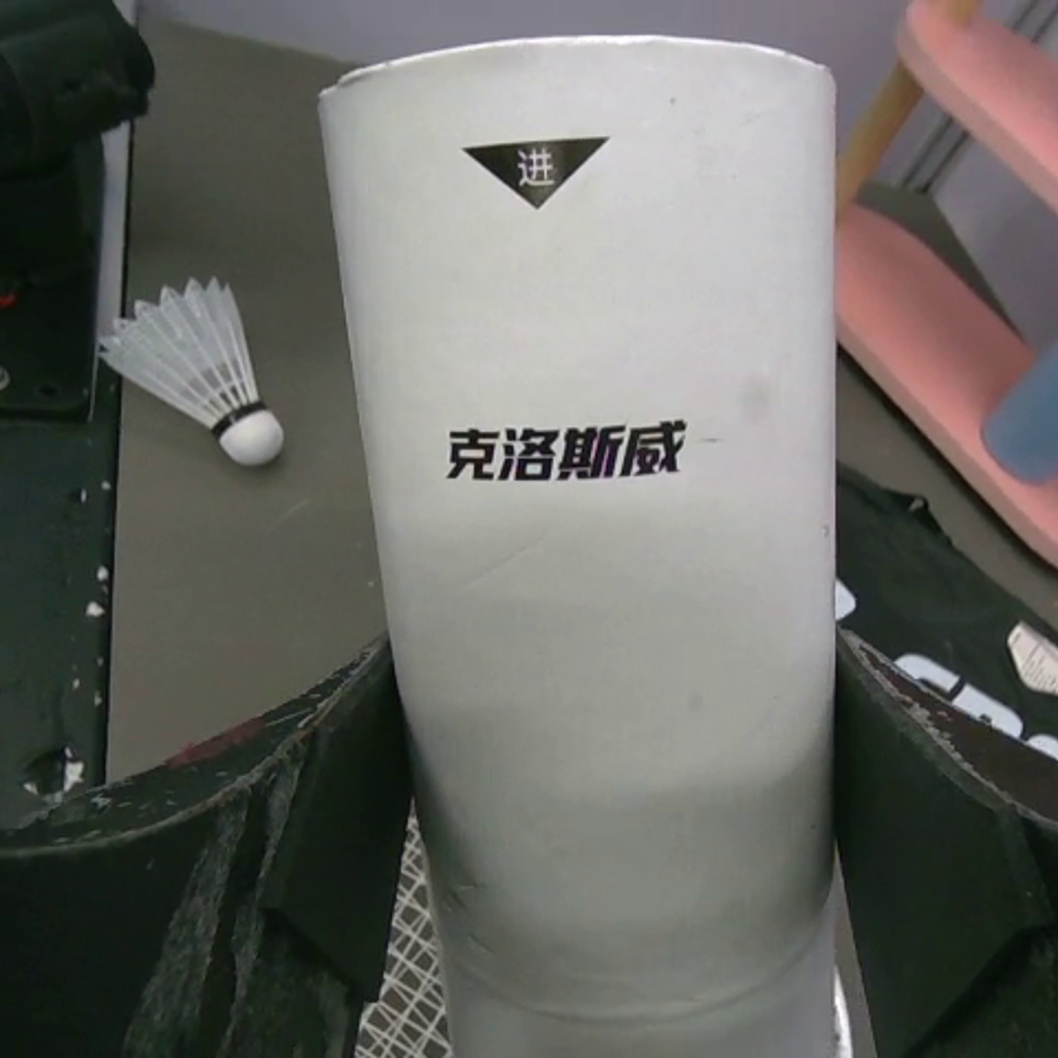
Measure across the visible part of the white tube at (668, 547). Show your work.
Real size ≈ 5.6 cm
Edge pixels: (380, 547), (832, 547)
Apparent size = 832 - 380 = 452 px
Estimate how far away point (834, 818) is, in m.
0.126
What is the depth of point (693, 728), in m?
0.100
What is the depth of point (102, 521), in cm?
36.1
